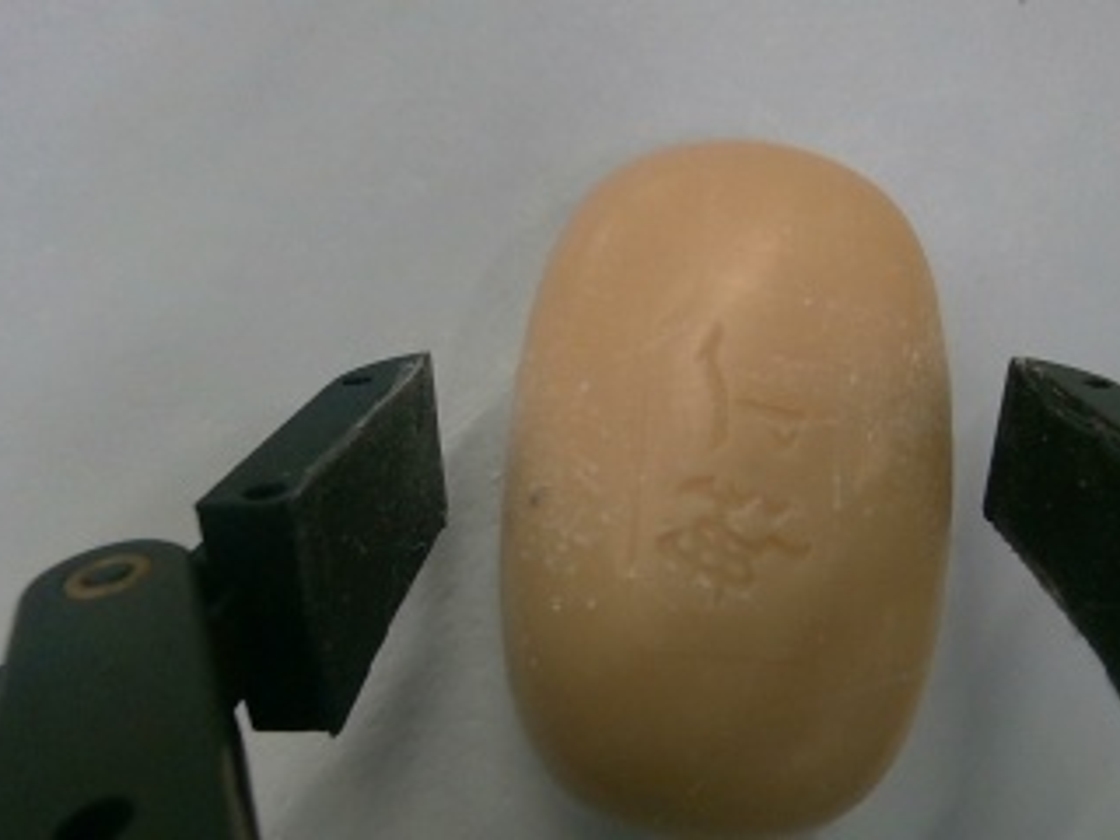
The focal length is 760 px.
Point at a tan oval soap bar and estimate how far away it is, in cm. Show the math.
Pixel: (726, 498)
Endpoints: (510, 475), (947, 501)
Apparent size = √((947 - 510)² + (501 - 475)²) = 438 px
Real size ≈ 5.6 cm
Distance = focal length × real size / apparent size = 760 × 5.6 / 438 = 9.7 cm
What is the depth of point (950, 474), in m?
0.092
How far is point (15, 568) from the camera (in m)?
0.113
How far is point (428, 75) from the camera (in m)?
0.126
